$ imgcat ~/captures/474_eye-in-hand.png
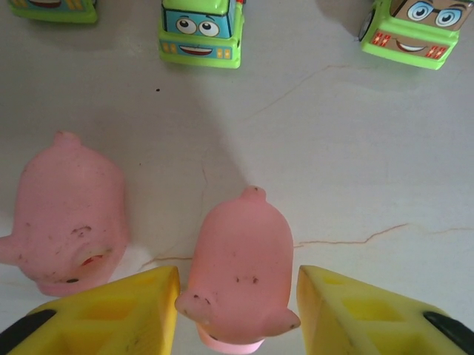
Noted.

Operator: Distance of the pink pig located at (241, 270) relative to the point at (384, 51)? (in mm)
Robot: 91
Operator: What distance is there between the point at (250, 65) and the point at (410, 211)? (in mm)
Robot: 81
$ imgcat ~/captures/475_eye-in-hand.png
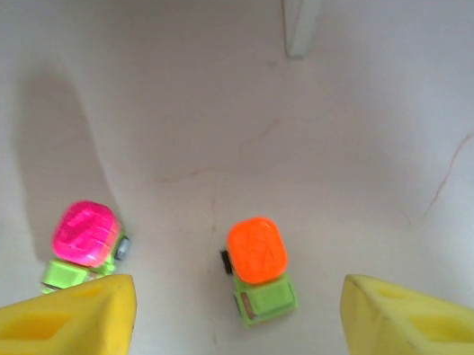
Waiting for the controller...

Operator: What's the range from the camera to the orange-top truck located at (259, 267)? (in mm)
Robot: 159
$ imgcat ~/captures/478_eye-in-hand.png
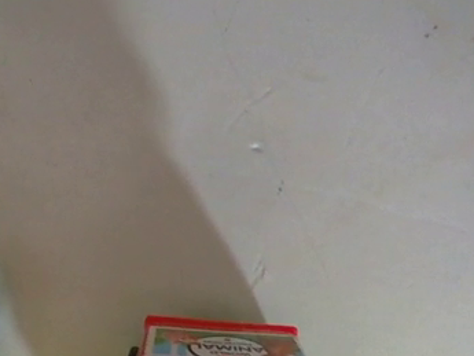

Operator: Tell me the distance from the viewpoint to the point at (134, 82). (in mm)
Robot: 108
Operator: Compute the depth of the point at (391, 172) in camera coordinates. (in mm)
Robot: 111
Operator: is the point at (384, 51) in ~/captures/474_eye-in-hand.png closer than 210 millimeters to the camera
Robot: yes
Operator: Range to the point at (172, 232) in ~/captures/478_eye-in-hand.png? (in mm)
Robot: 108
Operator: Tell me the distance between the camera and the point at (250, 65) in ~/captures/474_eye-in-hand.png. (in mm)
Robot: 113
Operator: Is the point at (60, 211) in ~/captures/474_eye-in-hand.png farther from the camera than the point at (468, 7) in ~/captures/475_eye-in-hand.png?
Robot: no
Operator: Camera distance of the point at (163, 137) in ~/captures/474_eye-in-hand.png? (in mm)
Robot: 109
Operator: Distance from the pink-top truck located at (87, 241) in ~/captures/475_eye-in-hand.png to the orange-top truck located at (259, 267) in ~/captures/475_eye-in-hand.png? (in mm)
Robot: 79
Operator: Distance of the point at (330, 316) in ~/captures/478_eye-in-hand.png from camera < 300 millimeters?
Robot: yes
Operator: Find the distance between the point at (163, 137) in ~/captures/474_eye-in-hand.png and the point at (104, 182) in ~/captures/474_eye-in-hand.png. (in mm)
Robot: 30
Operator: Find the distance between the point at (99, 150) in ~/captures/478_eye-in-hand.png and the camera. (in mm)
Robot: 107
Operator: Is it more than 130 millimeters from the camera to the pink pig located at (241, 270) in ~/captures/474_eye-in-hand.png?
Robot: no
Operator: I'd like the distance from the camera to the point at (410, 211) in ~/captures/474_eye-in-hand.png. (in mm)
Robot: 106
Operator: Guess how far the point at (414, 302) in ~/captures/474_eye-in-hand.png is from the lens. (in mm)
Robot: 68
